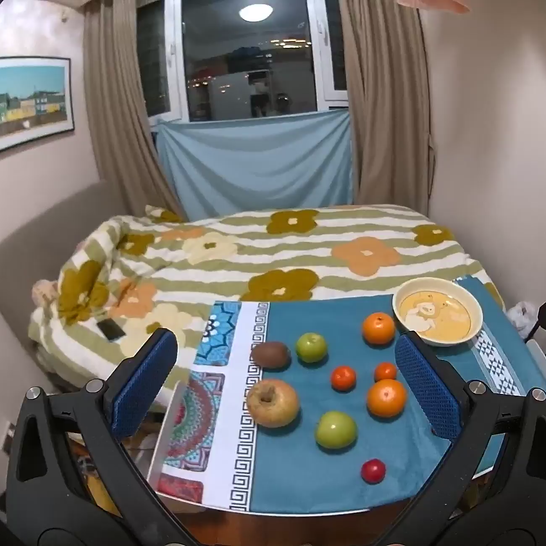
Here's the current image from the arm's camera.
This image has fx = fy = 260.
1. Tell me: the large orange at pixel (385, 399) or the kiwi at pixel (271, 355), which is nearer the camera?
The large orange
